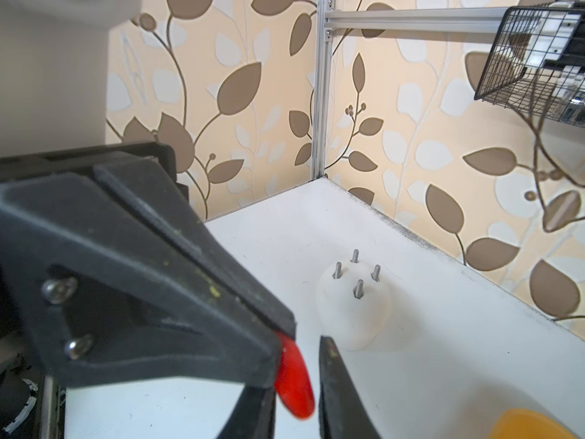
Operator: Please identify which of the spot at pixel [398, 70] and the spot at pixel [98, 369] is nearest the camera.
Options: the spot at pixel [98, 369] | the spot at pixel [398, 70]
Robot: the spot at pixel [98, 369]
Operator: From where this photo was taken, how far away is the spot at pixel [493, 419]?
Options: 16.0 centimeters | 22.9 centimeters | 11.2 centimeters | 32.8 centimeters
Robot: 32.8 centimeters
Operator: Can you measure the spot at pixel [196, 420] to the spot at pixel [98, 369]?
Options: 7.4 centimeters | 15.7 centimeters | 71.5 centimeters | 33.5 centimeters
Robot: 33.5 centimeters
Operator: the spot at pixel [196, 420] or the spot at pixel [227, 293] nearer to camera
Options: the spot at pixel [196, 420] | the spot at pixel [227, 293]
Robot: the spot at pixel [227, 293]
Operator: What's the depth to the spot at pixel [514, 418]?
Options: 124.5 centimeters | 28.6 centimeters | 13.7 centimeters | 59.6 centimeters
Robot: 28.6 centimeters
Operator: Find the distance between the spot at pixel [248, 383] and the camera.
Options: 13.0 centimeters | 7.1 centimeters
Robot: 7.1 centimeters
